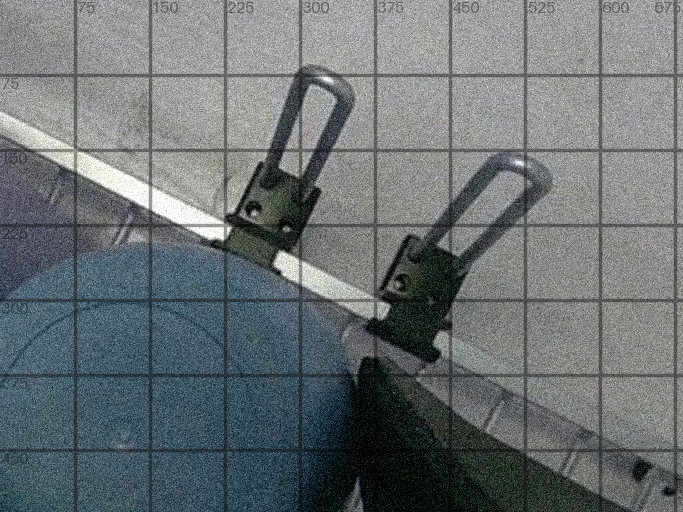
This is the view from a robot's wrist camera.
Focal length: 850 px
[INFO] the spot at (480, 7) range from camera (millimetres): 302
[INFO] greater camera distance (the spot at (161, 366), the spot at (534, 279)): spot at (534, 279)
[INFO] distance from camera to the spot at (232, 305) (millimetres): 113
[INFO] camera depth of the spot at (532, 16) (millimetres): 304
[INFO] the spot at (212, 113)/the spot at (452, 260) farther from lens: spot at (212, 113)
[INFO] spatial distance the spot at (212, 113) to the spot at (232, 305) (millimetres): 188
